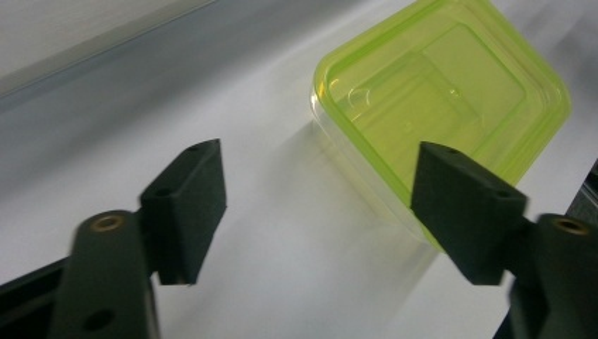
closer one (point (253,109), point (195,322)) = point (195,322)
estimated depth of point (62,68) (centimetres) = 16
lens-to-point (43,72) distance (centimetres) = 15
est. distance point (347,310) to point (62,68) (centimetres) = 19
